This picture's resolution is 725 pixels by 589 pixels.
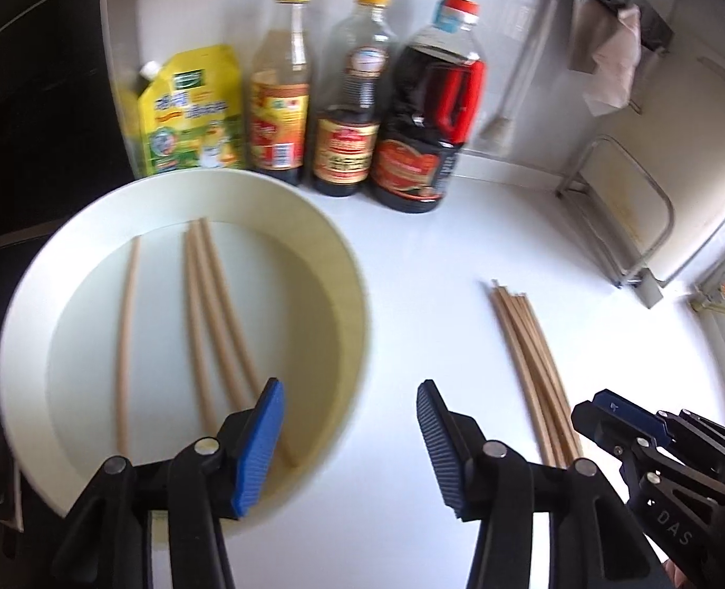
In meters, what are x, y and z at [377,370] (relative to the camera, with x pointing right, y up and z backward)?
(0.013, -0.063, -0.260)

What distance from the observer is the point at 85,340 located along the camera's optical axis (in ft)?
0.641

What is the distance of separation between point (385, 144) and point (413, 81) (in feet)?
0.274

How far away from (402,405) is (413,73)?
0.302m

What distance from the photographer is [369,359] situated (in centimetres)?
17.7

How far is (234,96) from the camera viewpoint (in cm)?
29.7

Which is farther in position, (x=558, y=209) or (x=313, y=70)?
(x=558, y=209)

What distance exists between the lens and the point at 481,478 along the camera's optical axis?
68 millimetres

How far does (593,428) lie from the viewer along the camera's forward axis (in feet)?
0.420

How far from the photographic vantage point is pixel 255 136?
1.004ft

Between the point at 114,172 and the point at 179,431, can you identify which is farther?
the point at 114,172

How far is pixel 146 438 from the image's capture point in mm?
170

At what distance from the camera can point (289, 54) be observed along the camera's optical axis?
24.1cm

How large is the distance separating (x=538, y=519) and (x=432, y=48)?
17.41 inches

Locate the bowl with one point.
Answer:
(36, 309)

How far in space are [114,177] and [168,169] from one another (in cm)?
7.2

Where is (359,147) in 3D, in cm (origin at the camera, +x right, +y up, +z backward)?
(-0.2, 15.9, -32.5)

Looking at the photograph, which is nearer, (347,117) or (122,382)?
(122,382)
